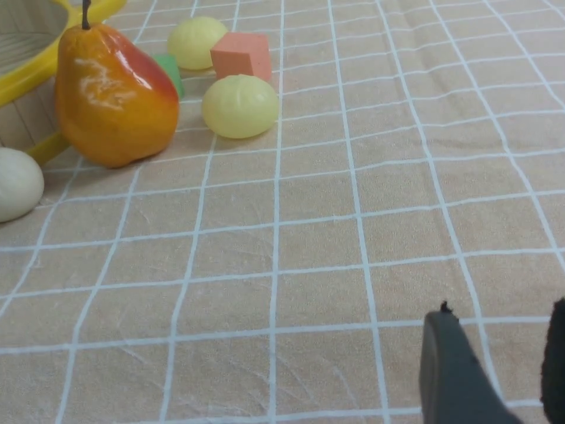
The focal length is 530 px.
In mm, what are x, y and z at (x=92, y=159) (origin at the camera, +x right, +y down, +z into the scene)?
(-130, -36, 371)

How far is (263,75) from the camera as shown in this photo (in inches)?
17.41

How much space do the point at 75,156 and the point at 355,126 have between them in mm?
209

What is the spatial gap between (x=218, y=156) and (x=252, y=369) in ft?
0.575

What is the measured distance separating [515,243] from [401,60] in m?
0.222

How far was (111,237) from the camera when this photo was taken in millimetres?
331

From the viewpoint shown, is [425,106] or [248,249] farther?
[425,106]

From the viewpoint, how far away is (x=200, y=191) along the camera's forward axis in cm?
35.3

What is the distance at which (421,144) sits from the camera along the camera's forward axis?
0.362 metres

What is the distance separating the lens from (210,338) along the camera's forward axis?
0.266 metres

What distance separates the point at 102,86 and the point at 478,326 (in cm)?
25.8

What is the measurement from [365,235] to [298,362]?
89mm

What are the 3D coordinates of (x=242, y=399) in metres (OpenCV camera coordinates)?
(-0.018, 0.084, 0.239)

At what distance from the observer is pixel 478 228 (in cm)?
29.7

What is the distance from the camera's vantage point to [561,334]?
100 mm

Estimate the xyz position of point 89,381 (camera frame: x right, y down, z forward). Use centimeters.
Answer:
(-9.2, 8.1, 25.7)

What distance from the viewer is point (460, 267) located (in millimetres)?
278

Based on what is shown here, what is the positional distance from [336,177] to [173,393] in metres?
0.169

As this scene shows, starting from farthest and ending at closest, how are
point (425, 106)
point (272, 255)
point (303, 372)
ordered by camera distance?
point (425, 106) → point (272, 255) → point (303, 372)

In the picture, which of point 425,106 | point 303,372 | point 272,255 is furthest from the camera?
point 425,106

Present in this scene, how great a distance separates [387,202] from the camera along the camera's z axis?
1.059 feet

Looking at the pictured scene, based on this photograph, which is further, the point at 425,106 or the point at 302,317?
the point at 425,106

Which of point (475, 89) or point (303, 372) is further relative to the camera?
point (475, 89)
